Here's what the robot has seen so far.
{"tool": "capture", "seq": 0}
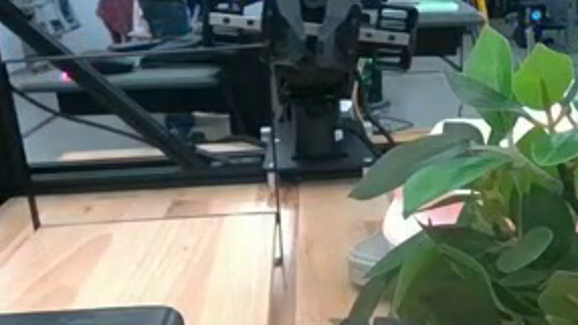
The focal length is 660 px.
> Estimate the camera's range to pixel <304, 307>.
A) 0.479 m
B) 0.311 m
A) 0.479 m
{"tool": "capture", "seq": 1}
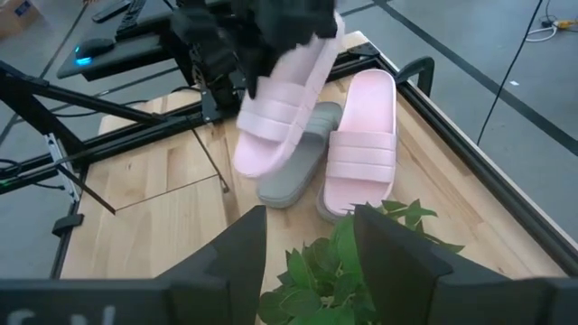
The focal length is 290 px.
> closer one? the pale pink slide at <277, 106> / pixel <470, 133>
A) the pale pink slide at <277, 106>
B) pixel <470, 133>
A) the pale pink slide at <277, 106>
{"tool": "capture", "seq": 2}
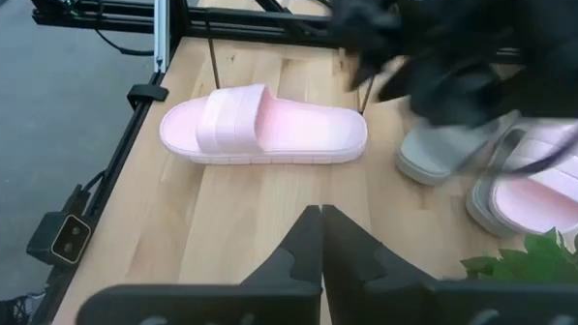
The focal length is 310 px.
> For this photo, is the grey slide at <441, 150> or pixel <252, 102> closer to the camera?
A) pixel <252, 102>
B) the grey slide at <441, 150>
A) pixel <252, 102>
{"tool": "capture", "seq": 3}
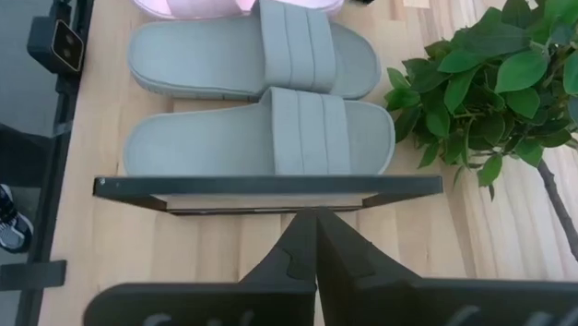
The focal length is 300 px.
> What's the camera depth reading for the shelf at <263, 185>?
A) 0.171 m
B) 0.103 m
A) 0.171 m
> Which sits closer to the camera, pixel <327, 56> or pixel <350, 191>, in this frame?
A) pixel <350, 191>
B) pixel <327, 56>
A) pixel <350, 191>
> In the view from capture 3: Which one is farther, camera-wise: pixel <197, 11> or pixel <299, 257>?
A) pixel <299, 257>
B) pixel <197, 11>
B) pixel <197, 11>
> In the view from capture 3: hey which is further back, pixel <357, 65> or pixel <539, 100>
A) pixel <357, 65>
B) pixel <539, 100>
A) pixel <357, 65>
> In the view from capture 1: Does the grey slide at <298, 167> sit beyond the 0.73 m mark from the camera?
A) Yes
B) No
B) No
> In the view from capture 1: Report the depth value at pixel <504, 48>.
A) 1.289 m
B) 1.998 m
B) 1.998 m
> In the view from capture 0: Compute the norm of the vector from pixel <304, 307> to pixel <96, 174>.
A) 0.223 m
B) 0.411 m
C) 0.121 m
B) 0.411 m
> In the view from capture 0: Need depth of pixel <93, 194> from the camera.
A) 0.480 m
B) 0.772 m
B) 0.772 m
